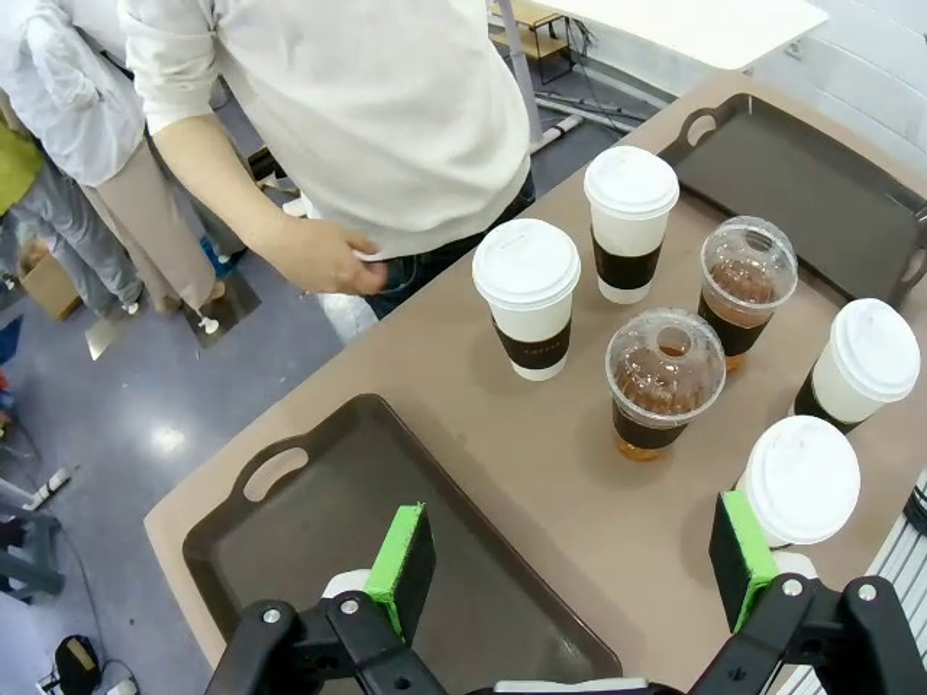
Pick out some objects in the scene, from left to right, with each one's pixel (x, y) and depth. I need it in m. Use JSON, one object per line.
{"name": "cardboard box", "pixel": [47, 283], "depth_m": 2.013}
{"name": "dark brown tray", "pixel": [487, 618], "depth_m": 0.436}
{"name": "white paper coffee cup", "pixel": [526, 270], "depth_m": 0.417}
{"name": "white paper coffee cup", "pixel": [632, 193], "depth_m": 0.440}
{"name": "white paper coffee cup", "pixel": [800, 479], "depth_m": 0.291}
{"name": "dark brown tray", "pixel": [848, 220], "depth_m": 0.572}
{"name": "white paper coffee cup", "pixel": [869, 361], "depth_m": 0.315}

